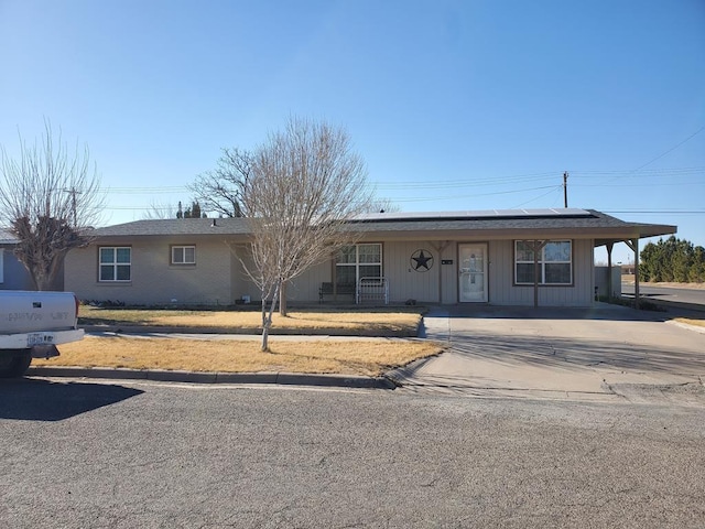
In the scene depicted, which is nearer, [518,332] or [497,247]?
[518,332]

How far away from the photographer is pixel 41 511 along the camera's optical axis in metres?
3.47

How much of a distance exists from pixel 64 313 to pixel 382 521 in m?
6.39

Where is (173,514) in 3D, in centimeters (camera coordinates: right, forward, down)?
(-115, 346, 160)

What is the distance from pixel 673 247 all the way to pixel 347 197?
4477 centimetres

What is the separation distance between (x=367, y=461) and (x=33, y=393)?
4917 millimetres

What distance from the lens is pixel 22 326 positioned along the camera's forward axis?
283 inches

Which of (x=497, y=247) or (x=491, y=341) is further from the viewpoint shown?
(x=497, y=247)

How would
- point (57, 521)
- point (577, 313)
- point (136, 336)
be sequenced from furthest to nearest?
1. point (577, 313)
2. point (136, 336)
3. point (57, 521)

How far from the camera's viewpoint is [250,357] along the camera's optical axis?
29.4 feet

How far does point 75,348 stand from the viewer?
32.6 ft

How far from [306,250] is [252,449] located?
8.11m

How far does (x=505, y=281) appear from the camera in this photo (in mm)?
18578

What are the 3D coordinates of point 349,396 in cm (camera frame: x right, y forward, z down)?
(-3, 680, 166)

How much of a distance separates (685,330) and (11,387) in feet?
44.9

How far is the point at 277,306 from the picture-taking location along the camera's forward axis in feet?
60.3

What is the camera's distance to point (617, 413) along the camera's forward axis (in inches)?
235

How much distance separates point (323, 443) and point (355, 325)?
7736 mm

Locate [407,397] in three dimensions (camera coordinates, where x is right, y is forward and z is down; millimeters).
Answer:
(688, 6785, 1674)

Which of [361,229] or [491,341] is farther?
[361,229]

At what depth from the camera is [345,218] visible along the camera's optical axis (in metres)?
14.9

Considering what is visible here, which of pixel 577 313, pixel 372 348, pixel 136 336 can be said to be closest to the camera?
pixel 372 348

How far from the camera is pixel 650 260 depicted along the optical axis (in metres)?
50.9
